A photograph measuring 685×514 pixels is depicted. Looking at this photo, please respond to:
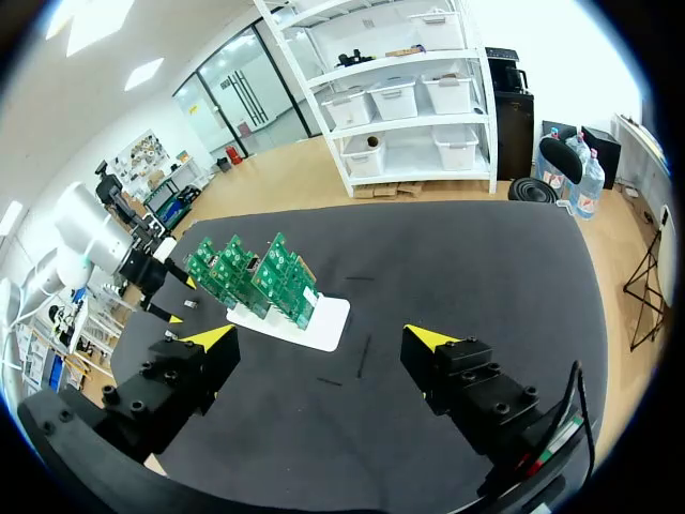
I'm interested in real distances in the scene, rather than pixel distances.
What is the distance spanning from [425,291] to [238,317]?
31.6 cm

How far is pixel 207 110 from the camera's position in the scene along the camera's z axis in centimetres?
343.1

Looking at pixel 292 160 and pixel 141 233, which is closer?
pixel 141 233

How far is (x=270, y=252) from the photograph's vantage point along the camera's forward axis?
0.746 feet

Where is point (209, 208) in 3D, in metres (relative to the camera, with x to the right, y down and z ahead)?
(-1.790, -0.620, 3.054)

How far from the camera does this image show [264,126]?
3452 mm

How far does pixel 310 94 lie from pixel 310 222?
121.6cm

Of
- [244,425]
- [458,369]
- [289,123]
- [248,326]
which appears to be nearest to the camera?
[458,369]

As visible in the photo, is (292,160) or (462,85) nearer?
(462,85)

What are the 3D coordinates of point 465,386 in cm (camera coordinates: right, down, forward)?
(4.4, 4.3, 5.2)

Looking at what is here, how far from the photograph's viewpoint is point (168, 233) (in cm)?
292.6

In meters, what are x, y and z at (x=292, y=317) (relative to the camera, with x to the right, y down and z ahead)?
(-0.042, 0.082, 0.261)

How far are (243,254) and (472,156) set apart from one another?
151.9cm

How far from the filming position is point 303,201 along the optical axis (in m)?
2.07

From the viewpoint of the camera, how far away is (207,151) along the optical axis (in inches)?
169.55

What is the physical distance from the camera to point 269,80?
106.33 inches

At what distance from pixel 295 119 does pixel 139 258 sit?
3560mm

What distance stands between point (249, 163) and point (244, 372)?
13.469 feet

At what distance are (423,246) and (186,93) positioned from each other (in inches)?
205.15

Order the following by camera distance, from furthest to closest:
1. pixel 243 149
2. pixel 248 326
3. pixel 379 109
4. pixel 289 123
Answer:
pixel 243 149 > pixel 289 123 > pixel 379 109 > pixel 248 326

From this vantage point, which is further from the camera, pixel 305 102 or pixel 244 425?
pixel 305 102

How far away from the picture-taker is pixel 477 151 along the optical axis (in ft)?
4.34

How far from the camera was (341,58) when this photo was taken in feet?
3.91
